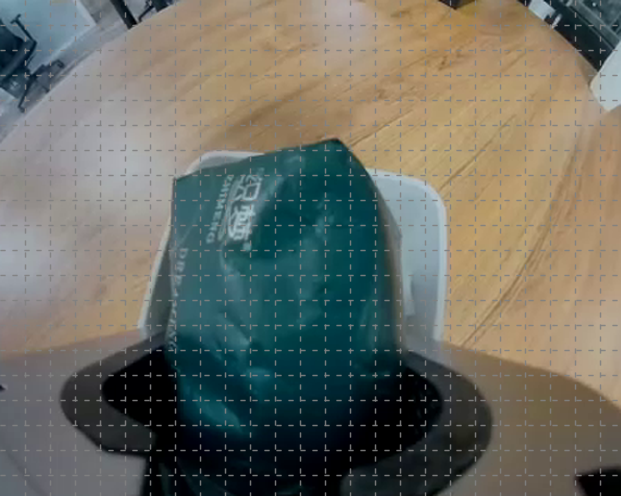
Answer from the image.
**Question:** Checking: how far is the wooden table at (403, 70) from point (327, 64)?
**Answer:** about 0.077 metres

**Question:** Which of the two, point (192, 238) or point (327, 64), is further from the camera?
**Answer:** point (327, 64)

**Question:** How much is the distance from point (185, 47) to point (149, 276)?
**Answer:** about 0.264 metres

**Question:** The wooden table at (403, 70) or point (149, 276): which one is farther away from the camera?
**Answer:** the wooden table at (403, 70)

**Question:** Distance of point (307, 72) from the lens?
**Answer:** about 0.187 metres

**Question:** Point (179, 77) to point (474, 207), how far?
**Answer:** about 0.305 metres

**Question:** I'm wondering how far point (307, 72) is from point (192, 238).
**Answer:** about 0.202 metres

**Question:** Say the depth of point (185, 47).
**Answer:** about 0.194 metres

